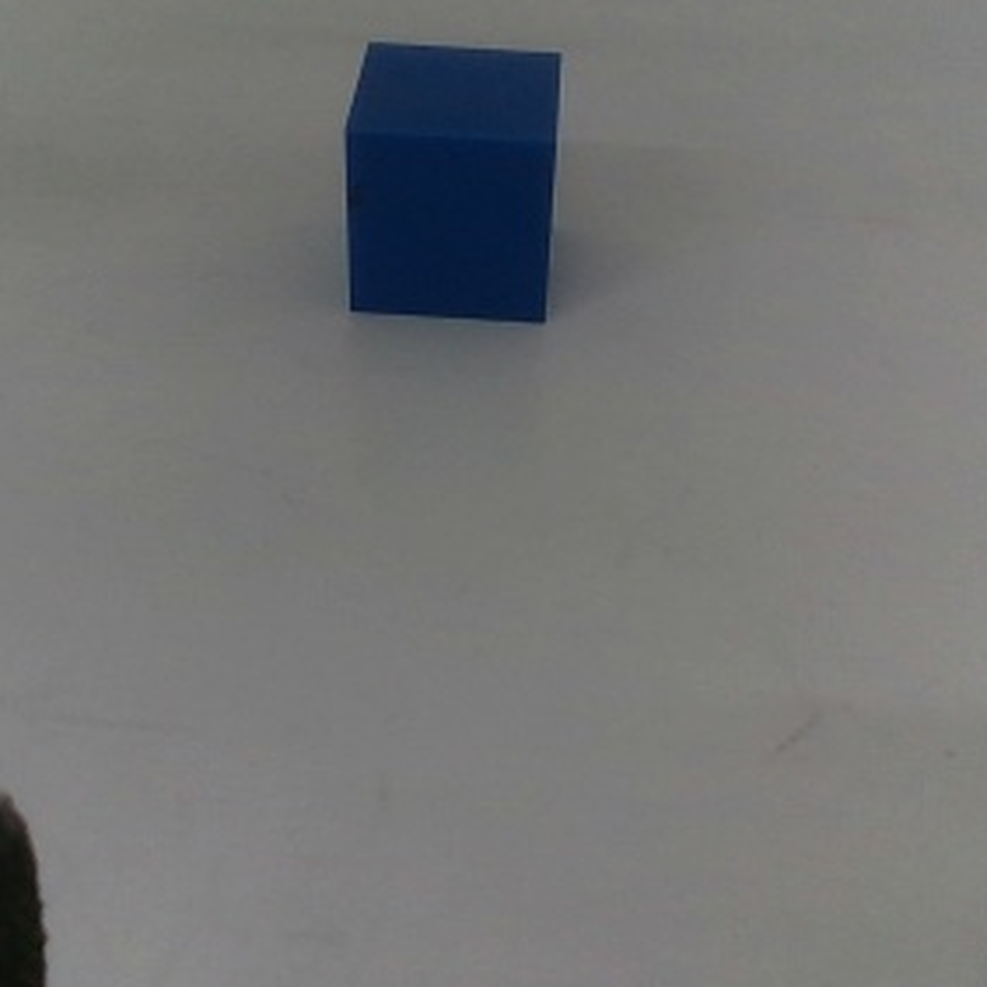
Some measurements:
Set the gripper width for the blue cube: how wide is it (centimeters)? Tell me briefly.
The width of the blue cube is 4.9 centimetres.
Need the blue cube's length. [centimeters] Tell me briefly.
Judging from the image, the blue cube is about 7.1 centimetres long.
